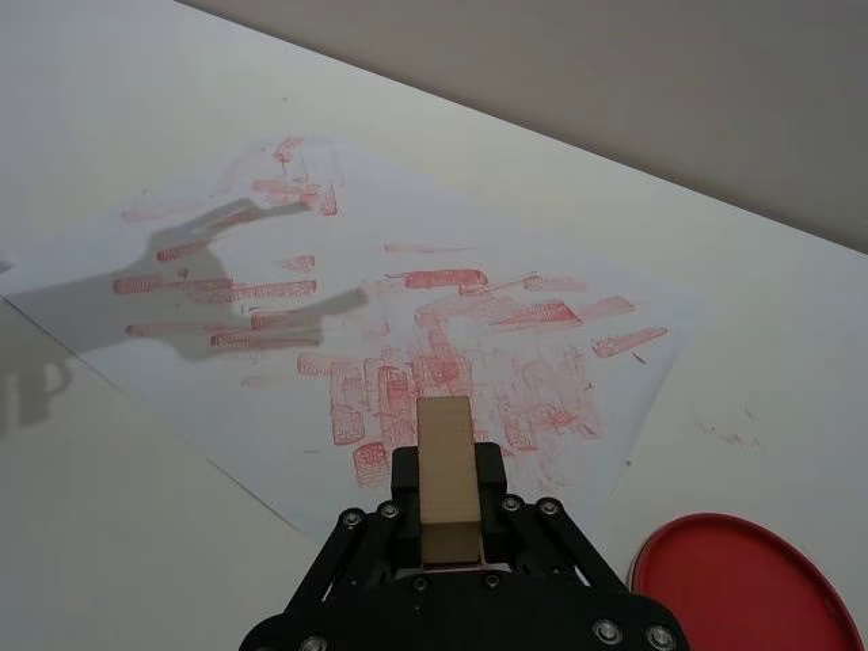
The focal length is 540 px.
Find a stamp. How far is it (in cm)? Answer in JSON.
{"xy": [446, 455], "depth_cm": 15.7}
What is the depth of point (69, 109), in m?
0.372
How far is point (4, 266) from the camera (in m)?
0.260
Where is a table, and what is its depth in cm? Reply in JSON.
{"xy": [137, 475], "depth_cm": 18.9}
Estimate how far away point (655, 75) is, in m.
0.344
